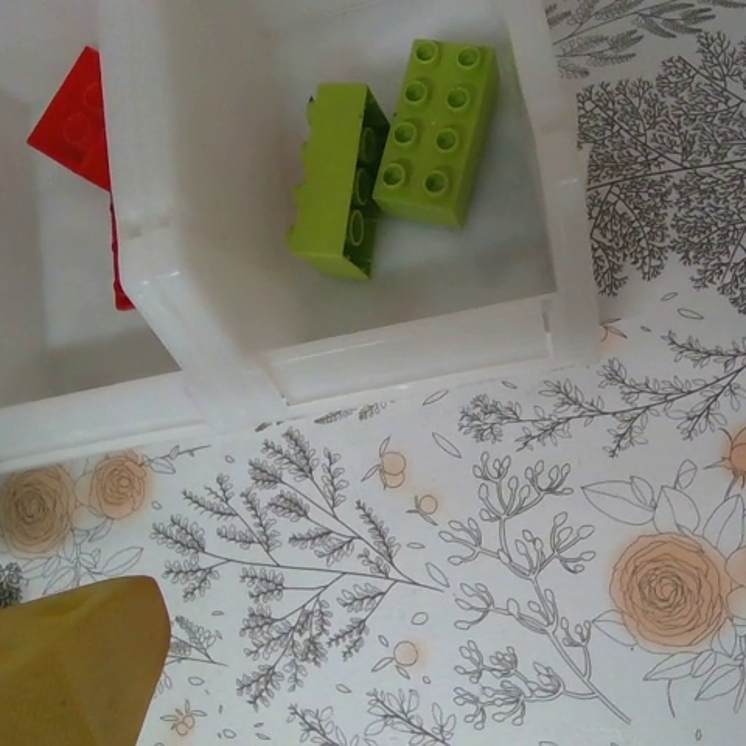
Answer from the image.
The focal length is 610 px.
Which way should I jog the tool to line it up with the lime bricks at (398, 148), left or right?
Left.

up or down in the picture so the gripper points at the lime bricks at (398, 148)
Up.

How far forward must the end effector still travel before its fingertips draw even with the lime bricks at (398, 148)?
6.5in.

